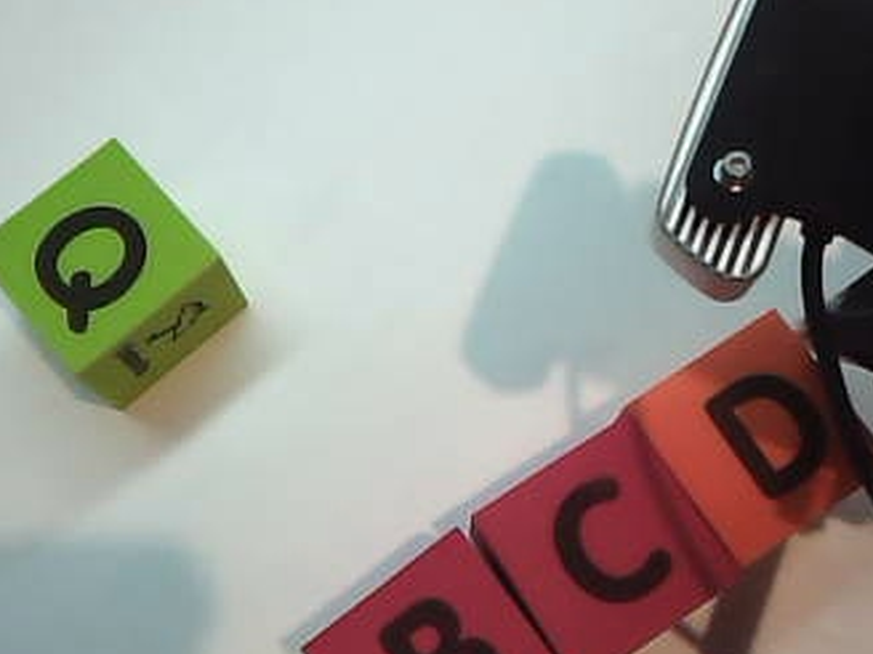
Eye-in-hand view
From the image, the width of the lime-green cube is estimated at 0.050 m.
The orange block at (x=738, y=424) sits 0.316 m from the camera.
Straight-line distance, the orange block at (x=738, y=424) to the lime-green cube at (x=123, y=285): 0.172 m.
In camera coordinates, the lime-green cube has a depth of 0.339 m.
